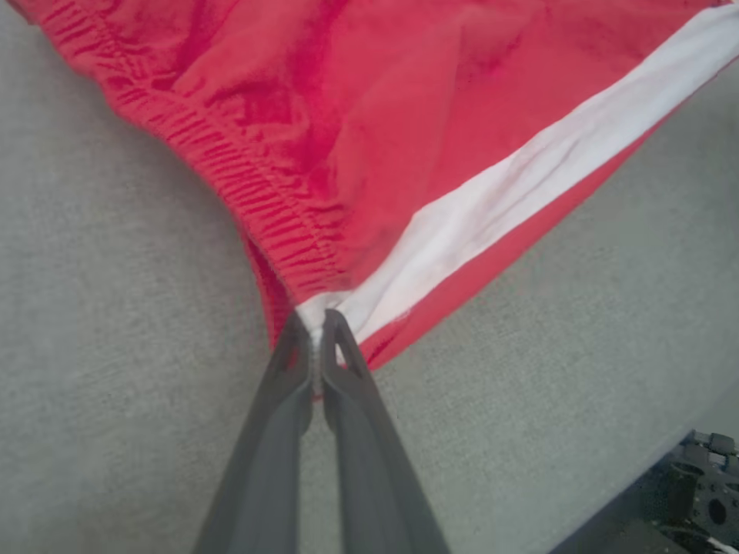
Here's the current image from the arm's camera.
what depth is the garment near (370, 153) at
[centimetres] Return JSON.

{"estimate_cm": 13.2}

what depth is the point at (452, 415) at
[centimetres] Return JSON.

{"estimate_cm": 14.5}

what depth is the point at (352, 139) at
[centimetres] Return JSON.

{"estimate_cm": 13.0}

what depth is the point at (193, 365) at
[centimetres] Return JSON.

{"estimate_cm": 11.6}

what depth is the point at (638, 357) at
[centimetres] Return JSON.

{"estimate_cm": 18.6}

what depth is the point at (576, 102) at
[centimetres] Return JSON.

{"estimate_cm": 18.3}

